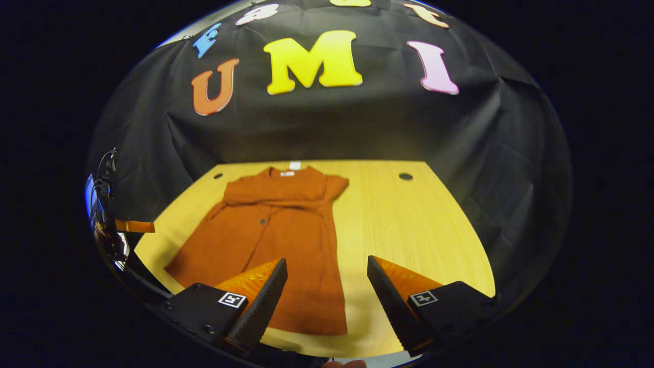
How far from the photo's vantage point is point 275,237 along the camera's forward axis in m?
0.362

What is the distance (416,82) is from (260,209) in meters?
0.741

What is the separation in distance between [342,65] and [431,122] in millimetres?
426

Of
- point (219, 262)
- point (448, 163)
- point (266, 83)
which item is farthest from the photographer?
point (448, 163)

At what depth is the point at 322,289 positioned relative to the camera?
251 millimetres

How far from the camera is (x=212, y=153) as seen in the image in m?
0.720

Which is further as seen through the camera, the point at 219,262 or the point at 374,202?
the point at 374,202

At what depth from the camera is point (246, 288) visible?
8.1 centimetres

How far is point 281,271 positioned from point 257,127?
67.8 cm

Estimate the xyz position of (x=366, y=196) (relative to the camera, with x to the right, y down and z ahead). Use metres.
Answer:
(0.120, 0.030, 0.498)

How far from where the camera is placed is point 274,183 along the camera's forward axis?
0.544 metres

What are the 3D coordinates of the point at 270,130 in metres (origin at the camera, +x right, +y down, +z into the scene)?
(-0.244, -0.278, 0.628)

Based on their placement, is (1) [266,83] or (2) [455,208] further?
(1) [266,83]

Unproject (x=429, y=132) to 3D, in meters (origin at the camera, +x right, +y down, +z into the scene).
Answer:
(0.420, -0.259, 0.553)

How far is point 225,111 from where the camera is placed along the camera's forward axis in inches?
22.14

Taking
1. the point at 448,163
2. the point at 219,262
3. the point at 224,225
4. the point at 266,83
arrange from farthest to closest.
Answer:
the point at 448,163, the point at 266,83, the point at 224,225, the point at 219,262

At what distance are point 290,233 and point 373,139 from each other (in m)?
0.505

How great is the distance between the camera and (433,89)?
0.424 meters

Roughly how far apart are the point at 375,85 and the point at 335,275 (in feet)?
2.145

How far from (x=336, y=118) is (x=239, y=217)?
512mm

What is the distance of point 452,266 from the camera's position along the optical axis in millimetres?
245

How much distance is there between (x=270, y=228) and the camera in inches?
15.25
